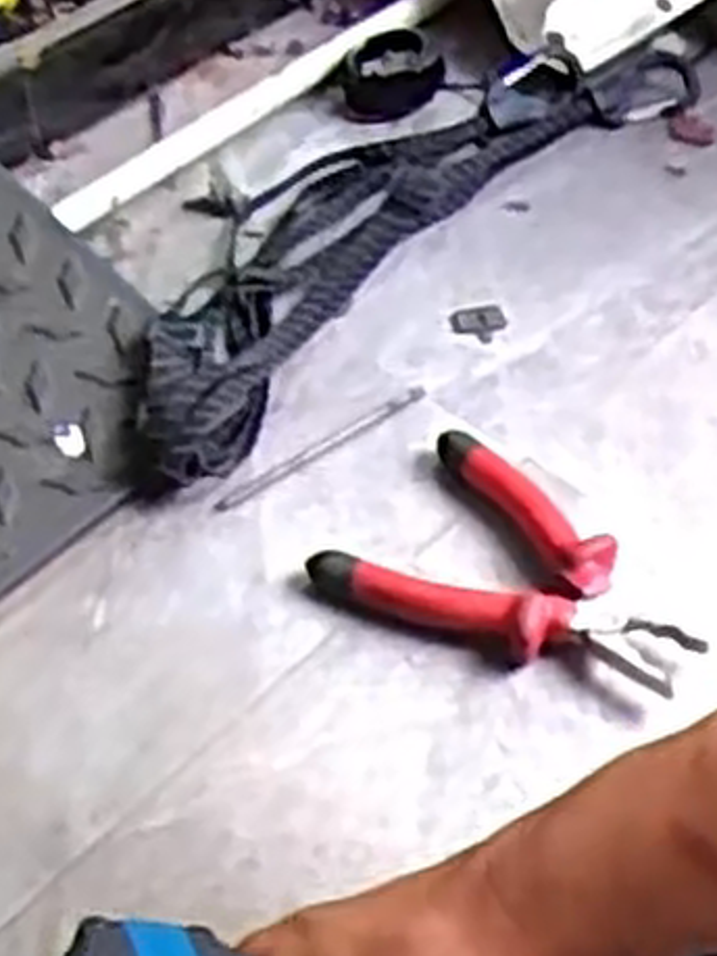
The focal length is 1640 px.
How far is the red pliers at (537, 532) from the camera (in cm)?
80.8
